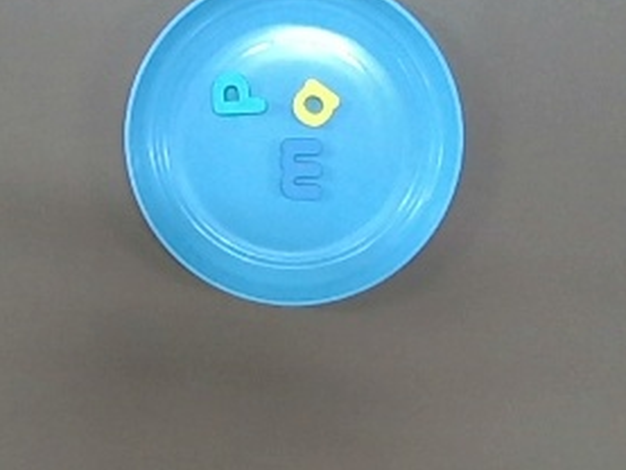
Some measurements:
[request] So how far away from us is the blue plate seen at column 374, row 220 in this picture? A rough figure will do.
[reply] 54 cm
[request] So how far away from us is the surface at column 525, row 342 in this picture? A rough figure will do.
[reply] 57 cm
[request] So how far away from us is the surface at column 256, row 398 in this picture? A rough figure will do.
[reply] 57 cm
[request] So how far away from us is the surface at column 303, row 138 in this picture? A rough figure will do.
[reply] 53 cm
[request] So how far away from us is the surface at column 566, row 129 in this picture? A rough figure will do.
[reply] 54 cm
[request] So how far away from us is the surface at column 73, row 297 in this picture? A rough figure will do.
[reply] 55 cm
